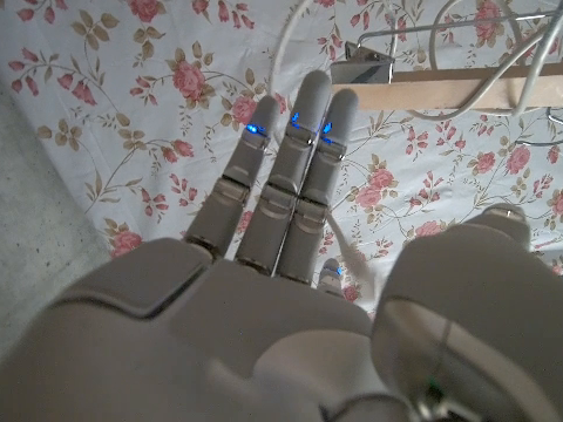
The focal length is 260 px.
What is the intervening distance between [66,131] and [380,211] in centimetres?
65.3

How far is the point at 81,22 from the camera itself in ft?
1.509

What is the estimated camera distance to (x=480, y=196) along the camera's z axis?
62.5 cm

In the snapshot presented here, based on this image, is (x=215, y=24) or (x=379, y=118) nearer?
(x=215, y=24)

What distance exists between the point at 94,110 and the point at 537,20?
2.872 feet

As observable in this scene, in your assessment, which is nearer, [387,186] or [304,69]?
[304,69]

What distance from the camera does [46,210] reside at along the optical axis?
24.07 inches

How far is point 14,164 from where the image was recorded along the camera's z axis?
545mm

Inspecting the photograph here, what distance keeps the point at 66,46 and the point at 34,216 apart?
1.059 feet

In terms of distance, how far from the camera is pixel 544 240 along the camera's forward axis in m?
0.686

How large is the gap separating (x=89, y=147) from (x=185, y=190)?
0.178 metres

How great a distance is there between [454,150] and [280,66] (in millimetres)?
429

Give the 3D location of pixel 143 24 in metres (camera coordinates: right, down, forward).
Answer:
(-0.226, -0.287, 0.466)

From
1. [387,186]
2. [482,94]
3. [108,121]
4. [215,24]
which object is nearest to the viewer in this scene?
[482,94]

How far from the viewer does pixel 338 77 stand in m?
0.232

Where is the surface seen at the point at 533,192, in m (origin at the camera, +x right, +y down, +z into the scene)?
(0.666, -0.045, 0.634)

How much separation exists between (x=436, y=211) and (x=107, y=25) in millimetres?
753

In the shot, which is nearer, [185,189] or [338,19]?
[338,19]

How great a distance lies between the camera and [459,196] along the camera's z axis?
2.038 feet

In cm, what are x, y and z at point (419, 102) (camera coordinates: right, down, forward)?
(12.5, -9.0, 22.7)

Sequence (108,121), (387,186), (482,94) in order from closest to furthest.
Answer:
(482,94), (108,121), (387,186)

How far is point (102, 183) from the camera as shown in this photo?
1.819 ft

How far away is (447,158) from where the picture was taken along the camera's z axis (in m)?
0.586
